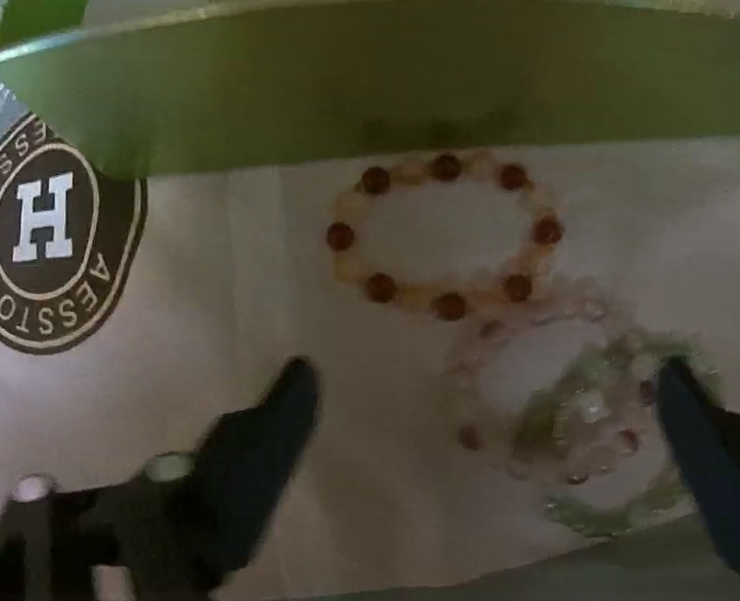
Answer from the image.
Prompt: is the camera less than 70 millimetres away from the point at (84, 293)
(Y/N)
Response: N

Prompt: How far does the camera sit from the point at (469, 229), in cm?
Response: 14.7 centimetres

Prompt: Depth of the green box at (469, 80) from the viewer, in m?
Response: 0.110 metres

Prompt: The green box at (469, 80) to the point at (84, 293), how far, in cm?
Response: 12.6 centimetres

